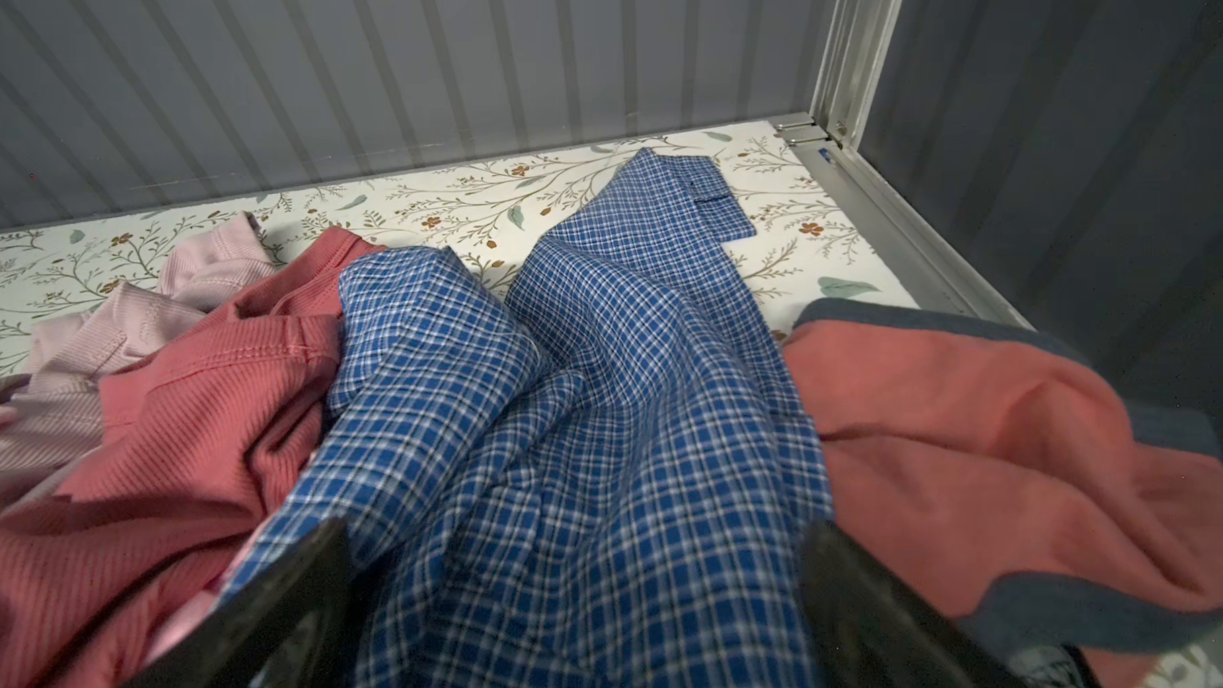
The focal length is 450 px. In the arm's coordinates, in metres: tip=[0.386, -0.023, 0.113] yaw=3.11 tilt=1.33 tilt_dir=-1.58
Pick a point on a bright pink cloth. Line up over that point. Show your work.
Bright pink cloth: at (73, 575)
Spot straight below the gripper: (581, 585)
Gap right in the picture ≈ -0.117 m
Gap up in the picture ≈ 0.000 m
Picture right, in the arm's axes = (cos(yaw), sin(yaw)) = (cos(3.11), sin(3.11)) = (-1.000, 0.032)
Picture up, in the arm's axes = (-sin(yaw), cos(yaw)) = (-0.032, -1.000)
Move = gap right · picture right + gap up · picture up = -0.117 · (-1.000, 0.032) + 0.000 · (-0.032, -1.000) = (0.117, -0.004) m
Goal = tip + move = (0.386, -0.023) + (0.117, -0.004) = (0.503, -0.027) m
Distance to move = √(0.117² + (-0.004)²) = 0.117 m
Lined up before moving (within 0.02 m)? 0.117 ≥ 0.02, so no
